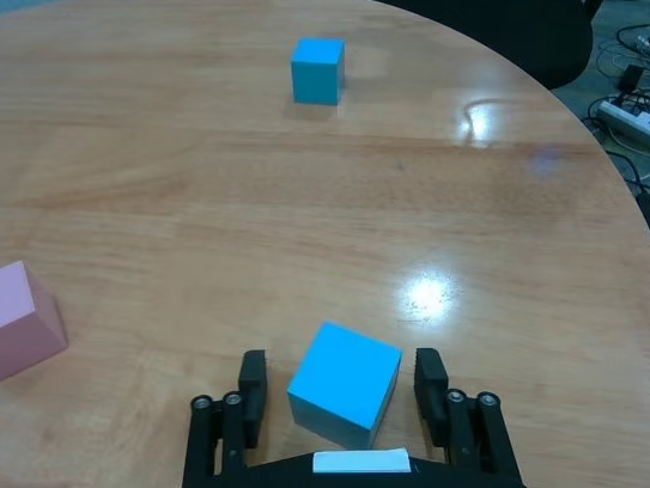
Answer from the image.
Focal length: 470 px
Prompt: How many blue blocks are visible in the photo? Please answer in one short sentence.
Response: Two blue blocks are visible.

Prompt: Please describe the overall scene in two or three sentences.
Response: A black gripper is positioned over a wooden table, with a blue block between its open fingers. Another blue block stands farther away, and a pink block is partly in view at the left edge. A dark seat and some cables are visible beyond the table at the upper right.

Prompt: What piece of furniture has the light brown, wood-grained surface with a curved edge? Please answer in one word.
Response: Table

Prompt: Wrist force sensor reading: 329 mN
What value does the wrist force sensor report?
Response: It reports 329 mN.

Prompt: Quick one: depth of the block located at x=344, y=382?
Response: around 15.0 cm

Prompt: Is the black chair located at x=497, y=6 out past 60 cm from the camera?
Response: yes

